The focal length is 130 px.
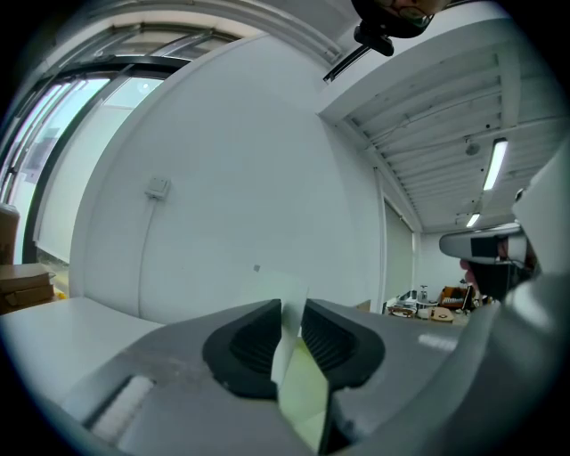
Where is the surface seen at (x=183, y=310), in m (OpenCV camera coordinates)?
(-0.421, 0.312, 0.404)

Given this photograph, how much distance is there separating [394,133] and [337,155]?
0.980 metres

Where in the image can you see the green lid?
(275, 287)

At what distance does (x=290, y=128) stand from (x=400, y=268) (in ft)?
10.369

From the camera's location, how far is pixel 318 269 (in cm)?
79.1

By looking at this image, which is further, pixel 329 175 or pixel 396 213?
pixel 396 213

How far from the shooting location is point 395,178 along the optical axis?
1794mm

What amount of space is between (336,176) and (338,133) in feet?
2.012

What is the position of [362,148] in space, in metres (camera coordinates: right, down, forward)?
(0.871, -0.992, 1.323)

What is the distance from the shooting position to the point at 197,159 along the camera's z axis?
49.2 centimetres

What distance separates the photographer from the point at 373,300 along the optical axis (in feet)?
3.881

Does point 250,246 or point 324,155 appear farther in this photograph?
point 324,155

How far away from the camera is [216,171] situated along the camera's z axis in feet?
1.764

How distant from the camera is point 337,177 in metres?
1.007

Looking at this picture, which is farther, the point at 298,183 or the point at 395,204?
the point at 395,204

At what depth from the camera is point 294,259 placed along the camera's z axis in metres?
0.706

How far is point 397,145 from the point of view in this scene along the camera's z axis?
1.288 meters

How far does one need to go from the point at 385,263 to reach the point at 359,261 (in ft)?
1.892
